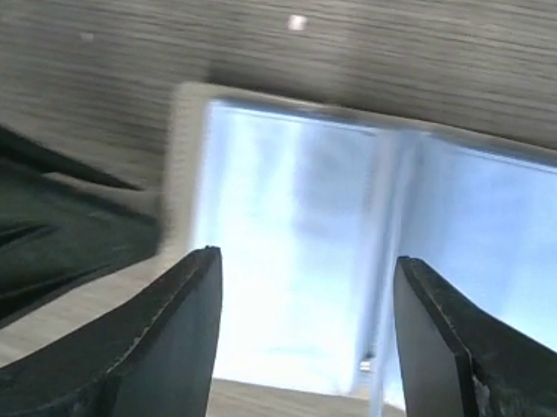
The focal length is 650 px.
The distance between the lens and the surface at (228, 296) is 22.4cm.
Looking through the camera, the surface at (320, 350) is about 22.4cm away.
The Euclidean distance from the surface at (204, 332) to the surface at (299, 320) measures 9.3cm.
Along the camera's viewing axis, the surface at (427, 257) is 21.0cm out.
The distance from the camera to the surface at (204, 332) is 13.3cm.
